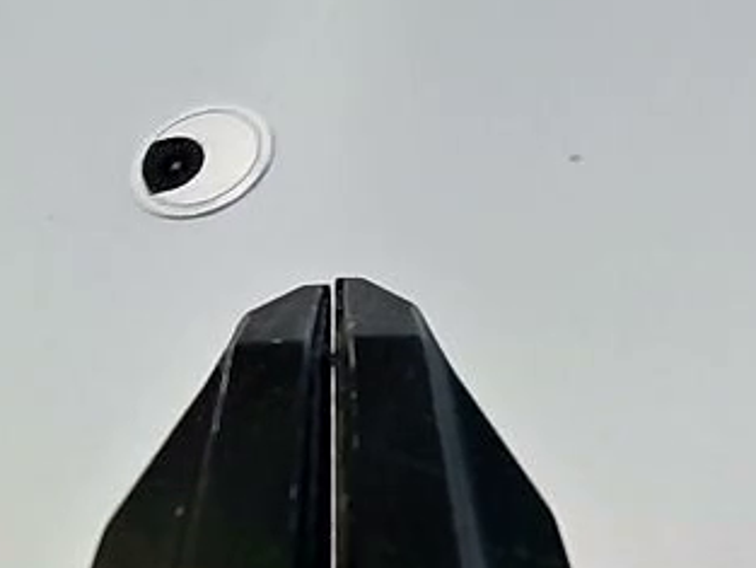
Q: open gripper how much for the round metal grommet, in cm? Roughly is fine. Answer in a sentence.
A: The width of the round metal grommet is 6 cm.
